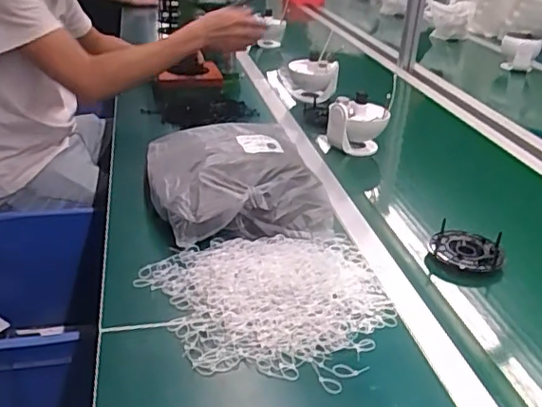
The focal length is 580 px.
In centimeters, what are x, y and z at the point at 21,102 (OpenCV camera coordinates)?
(-53.6, -21.7, 123.6)

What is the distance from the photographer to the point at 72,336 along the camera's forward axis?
0.87m

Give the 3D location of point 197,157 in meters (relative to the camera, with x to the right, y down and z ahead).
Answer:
(-0.112, -0.071, 0.887)

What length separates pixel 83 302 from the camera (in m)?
1.26

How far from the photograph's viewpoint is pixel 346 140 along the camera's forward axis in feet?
3.72

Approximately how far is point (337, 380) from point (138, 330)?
0.748 ft

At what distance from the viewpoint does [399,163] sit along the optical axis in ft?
5.74

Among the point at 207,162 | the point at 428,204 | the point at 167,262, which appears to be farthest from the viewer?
the point at 428,204

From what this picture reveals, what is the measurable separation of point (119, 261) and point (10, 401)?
0.35m

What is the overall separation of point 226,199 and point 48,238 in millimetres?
572

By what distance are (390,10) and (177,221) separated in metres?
2.17

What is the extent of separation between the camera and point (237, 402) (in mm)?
562

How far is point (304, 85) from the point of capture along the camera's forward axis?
1.42 m

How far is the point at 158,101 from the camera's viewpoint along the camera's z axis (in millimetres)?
1274

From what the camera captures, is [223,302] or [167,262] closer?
[223,302]

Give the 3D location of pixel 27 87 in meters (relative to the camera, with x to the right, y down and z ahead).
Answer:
(-0.529, -0.252, 1.249)

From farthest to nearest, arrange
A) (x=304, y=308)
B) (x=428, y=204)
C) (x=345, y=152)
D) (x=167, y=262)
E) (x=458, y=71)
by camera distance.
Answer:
(x=458, y=71)
(x=428, y=204)
(x=345, y=152)
(x=167, y=262)
(x=304, y=308)

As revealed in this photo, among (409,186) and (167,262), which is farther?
(409,186)

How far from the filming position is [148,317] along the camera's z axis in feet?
2.19

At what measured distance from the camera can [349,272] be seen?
0.73 m

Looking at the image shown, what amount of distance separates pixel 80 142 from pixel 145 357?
3.108 ft

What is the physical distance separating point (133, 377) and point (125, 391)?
0.02 metres

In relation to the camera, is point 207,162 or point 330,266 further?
point 207,162
